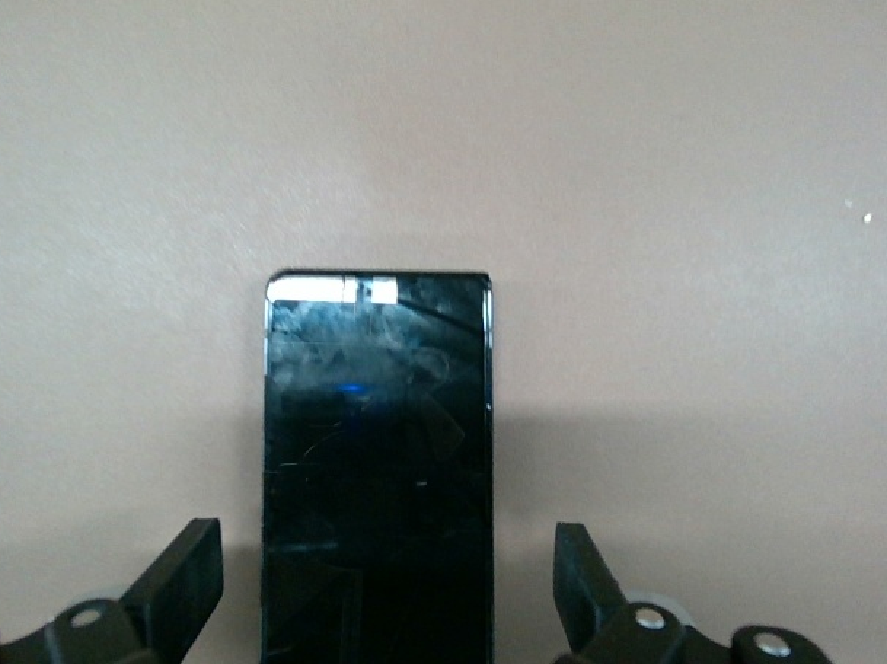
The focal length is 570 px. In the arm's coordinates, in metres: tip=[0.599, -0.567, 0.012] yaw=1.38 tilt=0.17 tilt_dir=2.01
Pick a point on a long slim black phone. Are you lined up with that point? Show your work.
Long slim black phone: pixel (377, 471)
Spot straight below the gripper: (390, 534)
Gap right in the image ≈ -0.004 m
Gap up in the image ≈ 0.019 m
Image right, in the arm's axes = (cos(yaw), sin(yaw)) = (cos(1.38), sin(1.38)) = (0.190, 0.982)
Image up, in the arm's axes = (-sin(yaw), cos(yaw)) = (-0.982, 0.190)
Move = gap right × image right + gap up × image up = -0.004 × (0.190, 0.982) + 0.019 × (-0.982, 0.190) = (-0.019, 0.000) m
Target = tip + move = (0.599, -0.567) + (-0.019, 0.000) = (0.580, -0.567) m
Distance to move = √((-0.019)² + 0.000²) = 0.019 m
Lined up (within 0.02 m)? 0.019 < 0.02, so yes
